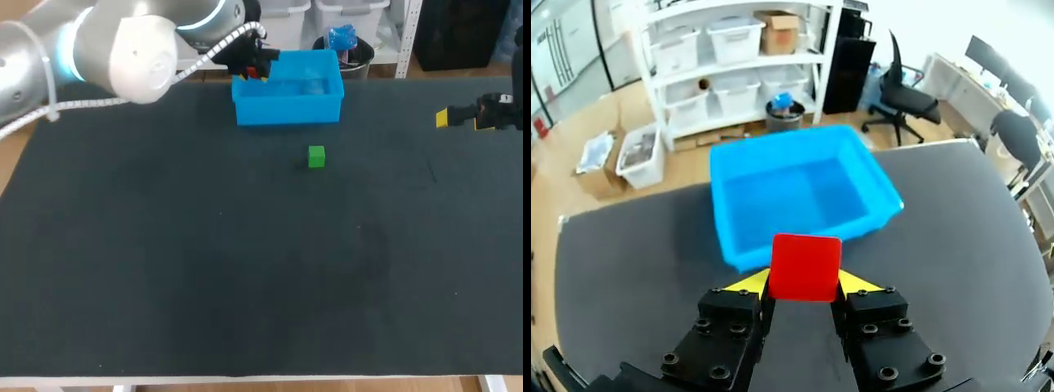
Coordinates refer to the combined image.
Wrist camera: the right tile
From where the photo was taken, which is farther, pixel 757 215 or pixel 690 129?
pixel 690 129

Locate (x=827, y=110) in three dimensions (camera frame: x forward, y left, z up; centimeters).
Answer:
(164.6, -28.8, 71.0)

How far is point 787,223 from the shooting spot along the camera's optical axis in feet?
1.000

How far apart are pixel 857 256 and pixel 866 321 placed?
226mm

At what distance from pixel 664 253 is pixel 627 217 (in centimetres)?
11.0

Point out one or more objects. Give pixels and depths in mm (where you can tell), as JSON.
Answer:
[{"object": "red cube", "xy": [804, 267], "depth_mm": 98}, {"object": "blue plastic box", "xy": [736, 237]}]

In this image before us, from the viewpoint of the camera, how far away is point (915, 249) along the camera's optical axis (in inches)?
11.47

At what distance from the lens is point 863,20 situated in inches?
43.25

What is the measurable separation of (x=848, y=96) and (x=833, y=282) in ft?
5.756

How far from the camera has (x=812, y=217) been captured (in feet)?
1.028

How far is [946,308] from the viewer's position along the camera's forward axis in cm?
23.3

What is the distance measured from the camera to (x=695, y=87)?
1.134 meters

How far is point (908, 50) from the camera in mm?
1545

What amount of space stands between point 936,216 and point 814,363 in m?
0.324

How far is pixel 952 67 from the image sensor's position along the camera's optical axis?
56.68 inches

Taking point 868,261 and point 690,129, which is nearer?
point 868,261

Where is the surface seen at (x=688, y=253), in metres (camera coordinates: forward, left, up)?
(0.267, 0.148, -0.083)
